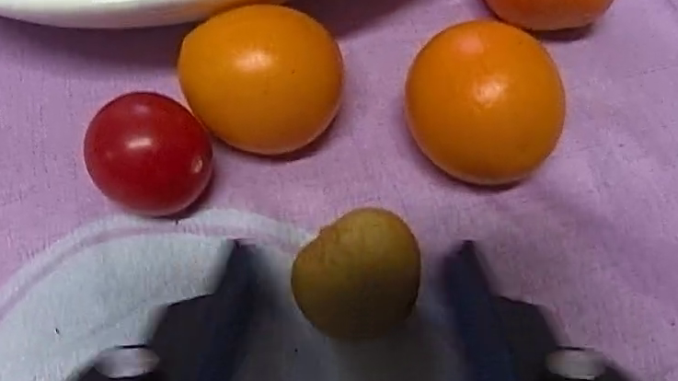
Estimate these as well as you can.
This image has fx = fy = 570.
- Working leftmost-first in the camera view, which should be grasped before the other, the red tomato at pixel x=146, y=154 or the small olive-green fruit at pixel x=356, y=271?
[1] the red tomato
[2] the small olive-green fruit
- 1
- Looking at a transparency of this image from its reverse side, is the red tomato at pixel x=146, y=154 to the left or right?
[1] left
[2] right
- 2
